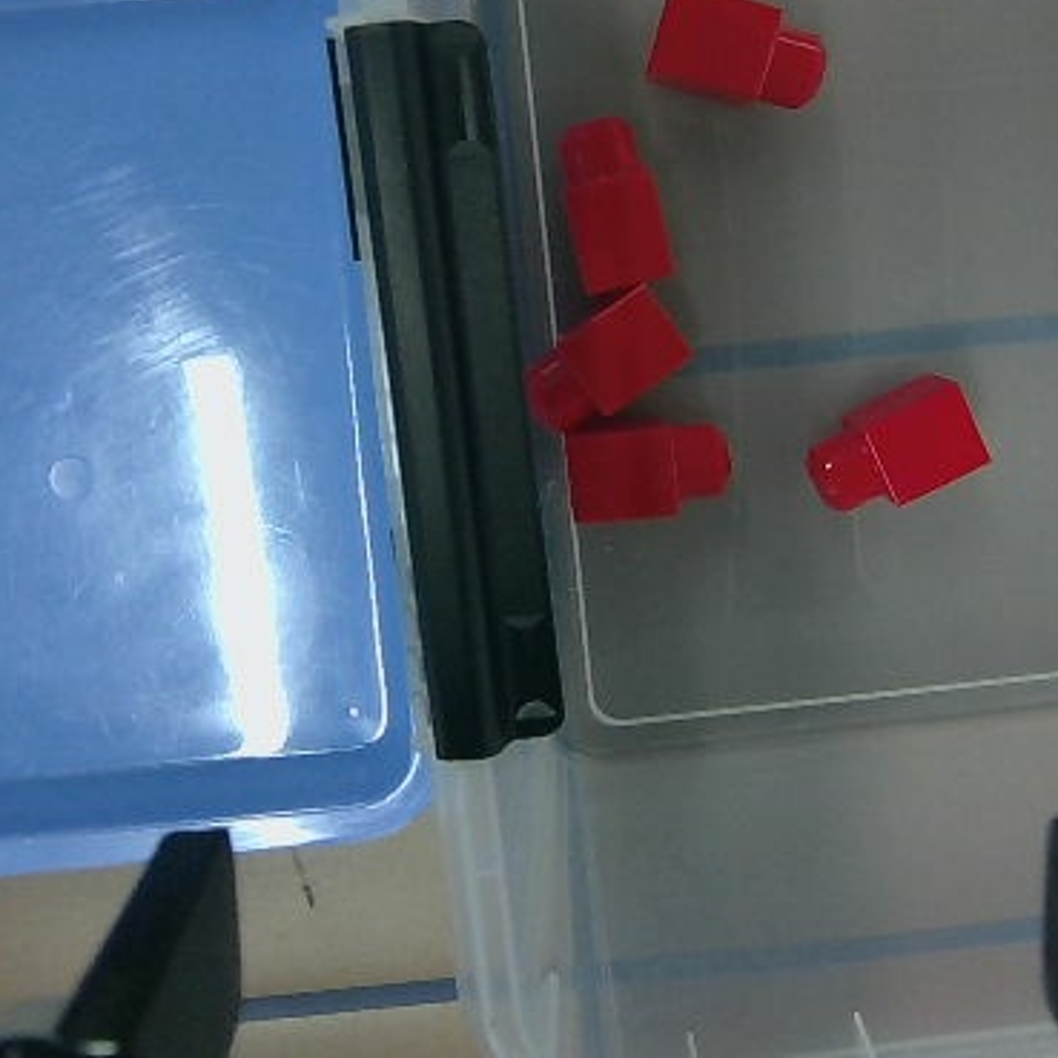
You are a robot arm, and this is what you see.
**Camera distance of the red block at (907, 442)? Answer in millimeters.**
Approximately 463mm

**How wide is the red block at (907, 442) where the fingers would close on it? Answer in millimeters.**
Approximately 38mm

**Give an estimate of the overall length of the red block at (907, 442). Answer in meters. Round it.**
Approximately 0.06m

